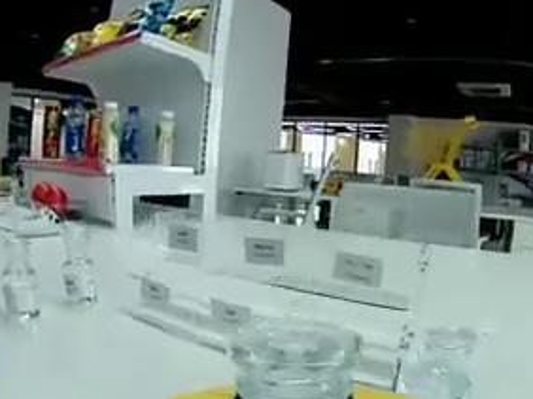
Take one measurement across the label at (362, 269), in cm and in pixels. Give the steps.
Real span ~ 4.5 cm
Endpoints: (335, 265), (380, 273)
Span in the image = sqrt((380 - 335)**2 + (273 - 265)**2) = 46 px
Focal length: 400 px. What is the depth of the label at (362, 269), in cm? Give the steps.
Depth = focal length * real span / span in the image = 400 * 4.5 / 46 = 39.1 cm
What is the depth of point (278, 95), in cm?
383.7
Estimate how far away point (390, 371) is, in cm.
32.7
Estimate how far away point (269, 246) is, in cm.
42.9
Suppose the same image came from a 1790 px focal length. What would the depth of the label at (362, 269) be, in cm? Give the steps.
Depth = focal length * real span / span in the image = 1790 * 4.5 / 46 = 175.1 cm
